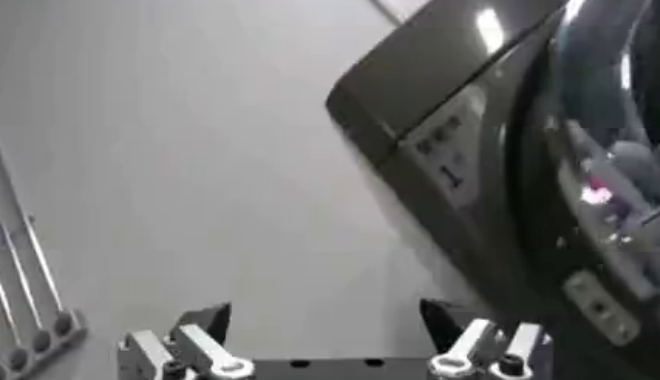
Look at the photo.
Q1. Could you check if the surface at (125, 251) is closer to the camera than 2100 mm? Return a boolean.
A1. true

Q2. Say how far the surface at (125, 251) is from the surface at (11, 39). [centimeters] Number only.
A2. 114.2

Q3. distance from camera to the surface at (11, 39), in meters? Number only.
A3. 2.059

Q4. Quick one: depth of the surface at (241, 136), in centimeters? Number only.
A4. 163.7

